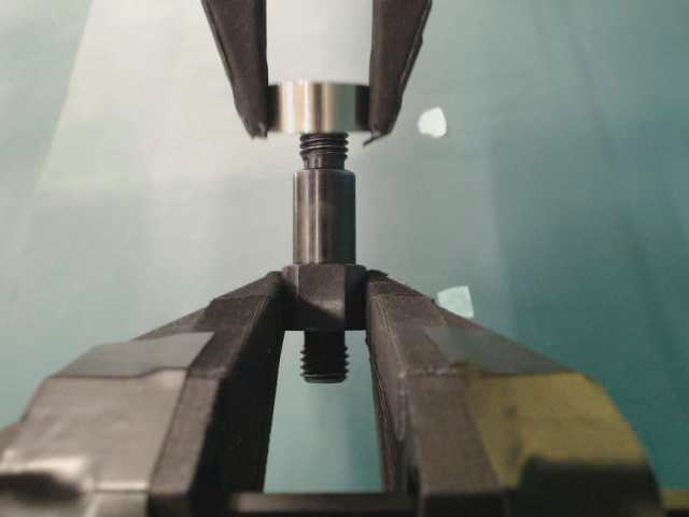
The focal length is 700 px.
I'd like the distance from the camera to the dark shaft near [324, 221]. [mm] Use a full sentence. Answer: The estimated depth of the dark shaft near [324, 221] from the camera is 156 mm.
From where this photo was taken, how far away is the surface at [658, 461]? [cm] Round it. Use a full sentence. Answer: The camera sees the surface at [658, 461] at a depth of 21 cm.
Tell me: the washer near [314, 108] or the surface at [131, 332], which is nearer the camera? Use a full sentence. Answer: Depth-wise, of the washer near [314, 108] and the surface at [131, 332], the nearer is the washer near [314, 108].
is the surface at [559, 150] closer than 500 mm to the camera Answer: Yes
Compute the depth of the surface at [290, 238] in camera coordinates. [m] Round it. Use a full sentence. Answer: Relative to the camera, the surface at [290, 238] sits at a depth of 0.27 m.
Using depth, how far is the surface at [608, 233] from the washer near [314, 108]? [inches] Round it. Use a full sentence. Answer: Between the surface at [608, 233] and the washer near [314, 108], the distance is 6 in.
